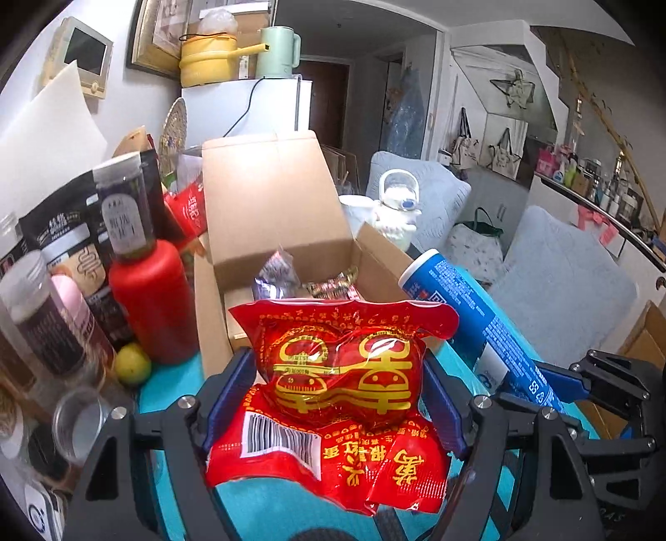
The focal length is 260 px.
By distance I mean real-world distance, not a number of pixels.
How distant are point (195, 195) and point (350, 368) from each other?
1.684 ft

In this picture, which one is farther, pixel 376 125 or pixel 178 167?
pixel 376 125

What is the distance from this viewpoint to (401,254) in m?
0.340

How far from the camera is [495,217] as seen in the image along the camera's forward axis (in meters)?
1.876

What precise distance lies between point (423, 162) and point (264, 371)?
86.6 centimetres

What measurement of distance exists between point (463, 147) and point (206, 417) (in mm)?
2259

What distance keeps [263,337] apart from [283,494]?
20.9cm

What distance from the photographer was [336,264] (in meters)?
0.444

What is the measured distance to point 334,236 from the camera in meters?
0.412

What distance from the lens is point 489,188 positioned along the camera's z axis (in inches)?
74.14

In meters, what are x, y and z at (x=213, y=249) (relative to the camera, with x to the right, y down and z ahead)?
(-0.171, -0.046, 0.340)

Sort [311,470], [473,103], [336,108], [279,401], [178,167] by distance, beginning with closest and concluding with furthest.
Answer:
1. [311,470]
2. [279,401]
3. [178,167]
4. [473,103]
5. [336,108]

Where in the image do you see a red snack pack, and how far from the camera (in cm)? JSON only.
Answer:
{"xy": [337, 387], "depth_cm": 8.3}

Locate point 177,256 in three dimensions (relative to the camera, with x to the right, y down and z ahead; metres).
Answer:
(-0.183, -0.029, 0.262)

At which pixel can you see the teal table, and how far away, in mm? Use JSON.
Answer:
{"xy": [175, 382], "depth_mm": 275}

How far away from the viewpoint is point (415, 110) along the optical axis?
1.704 metres

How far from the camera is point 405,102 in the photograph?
1.727 meters

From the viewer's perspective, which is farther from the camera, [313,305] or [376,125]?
[376,125]

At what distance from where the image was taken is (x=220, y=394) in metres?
0.077
